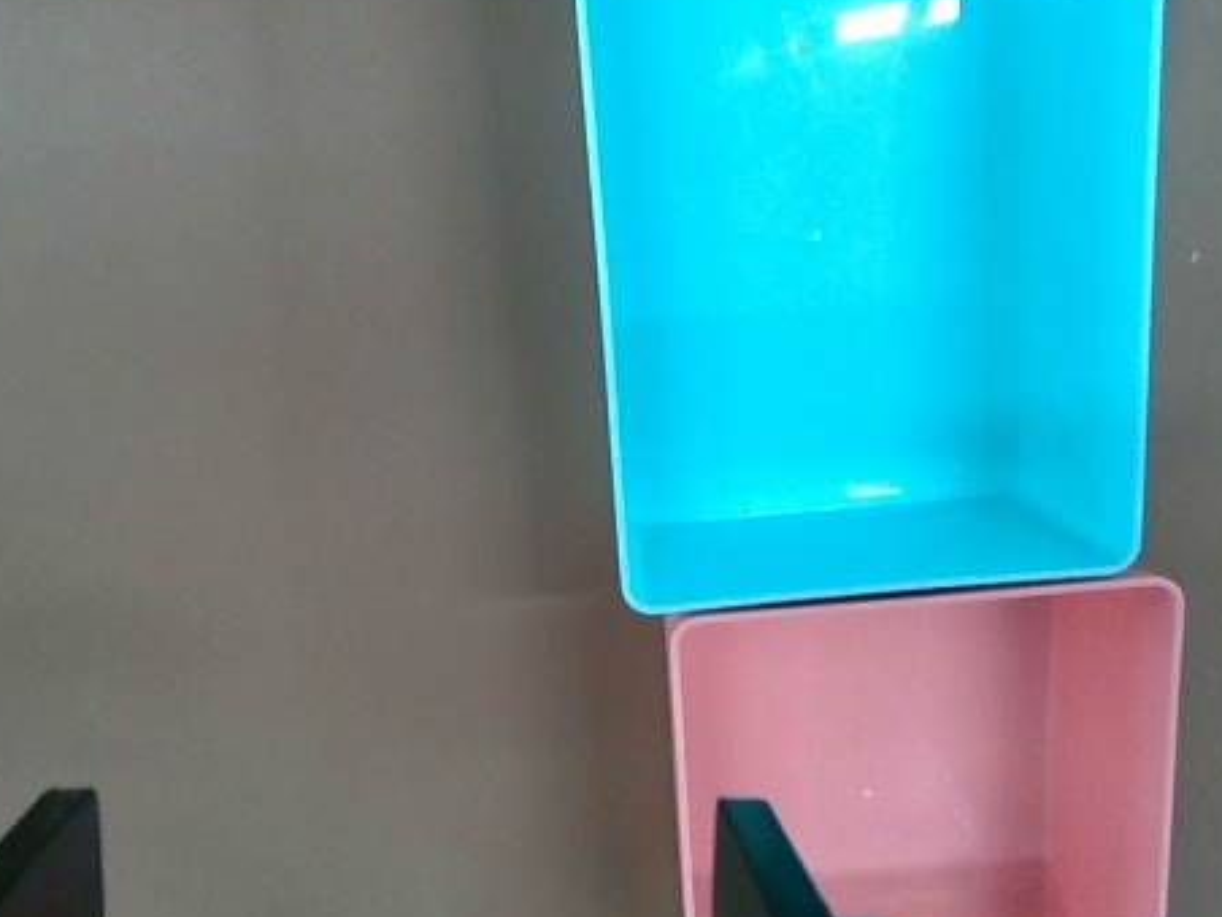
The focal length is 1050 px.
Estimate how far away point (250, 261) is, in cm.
55.9
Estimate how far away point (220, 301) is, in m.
0.563
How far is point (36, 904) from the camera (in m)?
0.128
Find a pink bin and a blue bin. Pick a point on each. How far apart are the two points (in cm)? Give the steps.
Pink bin: at (961, 753), depth: about 60.4 cm
Blue bin: at (871, 63), depth: about 52.7 cm
Offset across the image: about 38.1 cm
Depth offset = 60.4 - 52.7 = 7.7 cm
Straight-line distance = sqrt(offset across the image^2 + depth offset^2) = sqrt(38.1^2 + 7.7^2) = 38.9 cm
